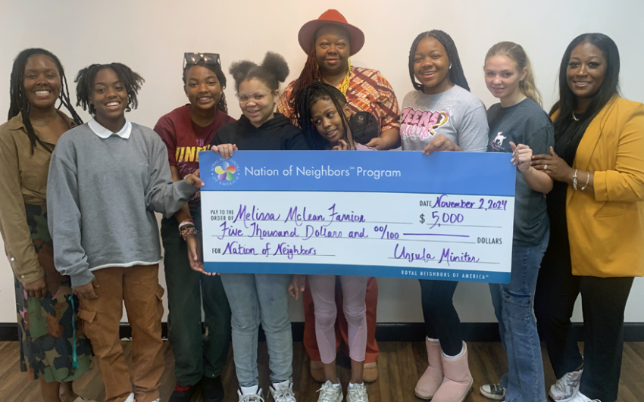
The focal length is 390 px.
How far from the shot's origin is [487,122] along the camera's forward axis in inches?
62.2

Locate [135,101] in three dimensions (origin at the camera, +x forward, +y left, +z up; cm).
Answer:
(165, 80, 42)

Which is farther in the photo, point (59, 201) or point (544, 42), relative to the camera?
point (544, 42)

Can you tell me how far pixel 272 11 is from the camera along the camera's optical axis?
2031mm

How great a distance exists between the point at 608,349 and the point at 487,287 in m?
0.71

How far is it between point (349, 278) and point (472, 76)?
1271mm

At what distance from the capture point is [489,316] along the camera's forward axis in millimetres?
2287

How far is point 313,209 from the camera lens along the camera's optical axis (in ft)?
5.05

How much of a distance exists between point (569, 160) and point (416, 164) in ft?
2.12

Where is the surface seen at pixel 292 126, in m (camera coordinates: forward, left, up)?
(1.57, 0.12, 0.30)

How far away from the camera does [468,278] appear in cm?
152

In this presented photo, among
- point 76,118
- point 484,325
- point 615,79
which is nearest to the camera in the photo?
point 615,79

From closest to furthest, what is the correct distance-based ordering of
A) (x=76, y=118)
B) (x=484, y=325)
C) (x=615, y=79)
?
(x=615, y=79), (x=76, y=118), (x=484, y=325)

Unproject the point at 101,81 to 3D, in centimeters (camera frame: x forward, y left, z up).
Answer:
(151, 86, 47)

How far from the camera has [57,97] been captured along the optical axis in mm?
1632

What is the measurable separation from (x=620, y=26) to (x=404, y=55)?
3.61 feet

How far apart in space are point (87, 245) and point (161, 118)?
62 centimetres

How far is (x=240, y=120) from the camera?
1.58 metres

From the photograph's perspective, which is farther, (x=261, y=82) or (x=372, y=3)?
(x=372, y=3)

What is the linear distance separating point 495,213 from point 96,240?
1548 mm

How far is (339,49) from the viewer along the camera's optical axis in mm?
1657

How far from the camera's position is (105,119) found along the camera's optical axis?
155 cm

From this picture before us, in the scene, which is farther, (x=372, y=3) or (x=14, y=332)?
(x=14, y=332)
